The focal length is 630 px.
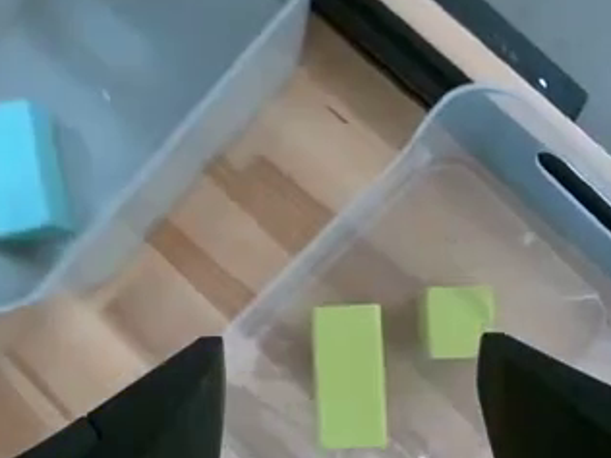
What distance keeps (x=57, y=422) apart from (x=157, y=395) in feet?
0.84

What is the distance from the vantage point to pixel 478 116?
0.26 m

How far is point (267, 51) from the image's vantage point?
255 millimetres

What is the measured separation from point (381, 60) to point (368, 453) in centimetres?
19.0

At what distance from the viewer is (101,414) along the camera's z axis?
2.94 inches

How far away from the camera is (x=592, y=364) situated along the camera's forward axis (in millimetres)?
297

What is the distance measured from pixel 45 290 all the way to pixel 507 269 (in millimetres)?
208

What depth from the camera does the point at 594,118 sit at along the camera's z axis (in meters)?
1.19

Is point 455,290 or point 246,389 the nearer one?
point 455,290

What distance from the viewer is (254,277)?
308 mm

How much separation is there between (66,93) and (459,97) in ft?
0.65

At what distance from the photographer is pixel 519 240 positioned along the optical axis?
0.30 m

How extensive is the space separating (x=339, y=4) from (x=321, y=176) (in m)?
0.08

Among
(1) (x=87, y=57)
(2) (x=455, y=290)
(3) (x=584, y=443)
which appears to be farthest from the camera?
(1) (x=87, y=57)

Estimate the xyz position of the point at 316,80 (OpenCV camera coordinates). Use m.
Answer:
(0.005, -0.074, 0.318)

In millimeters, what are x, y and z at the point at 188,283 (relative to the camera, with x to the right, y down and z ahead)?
(-58, 27, 309)

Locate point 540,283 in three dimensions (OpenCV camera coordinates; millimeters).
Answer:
(113, 26, 302)

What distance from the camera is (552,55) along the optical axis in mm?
1209

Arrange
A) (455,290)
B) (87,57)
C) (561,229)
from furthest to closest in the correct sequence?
(87,57), (561,229), (455,290)

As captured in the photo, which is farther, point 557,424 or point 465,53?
point 465,53

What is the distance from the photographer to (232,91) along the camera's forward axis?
0.831 feet

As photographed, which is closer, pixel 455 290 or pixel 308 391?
pixel 455 290

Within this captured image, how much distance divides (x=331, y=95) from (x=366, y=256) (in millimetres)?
82
